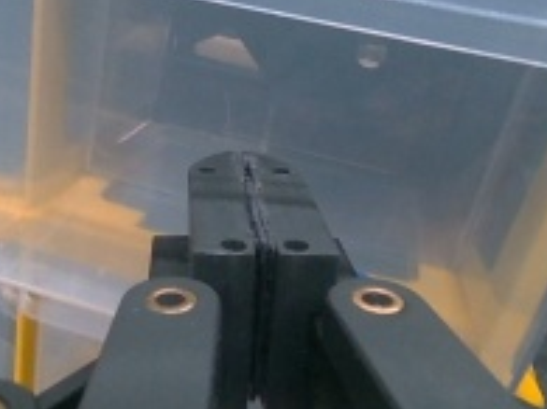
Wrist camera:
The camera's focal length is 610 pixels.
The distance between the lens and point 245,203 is 4.1 inches.
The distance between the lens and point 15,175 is 5.9 inches.
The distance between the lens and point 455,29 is 4.5 inches.
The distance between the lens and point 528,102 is 5.5 inches.
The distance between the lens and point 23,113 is 5.7 inches.
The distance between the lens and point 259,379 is 3.7 inches.
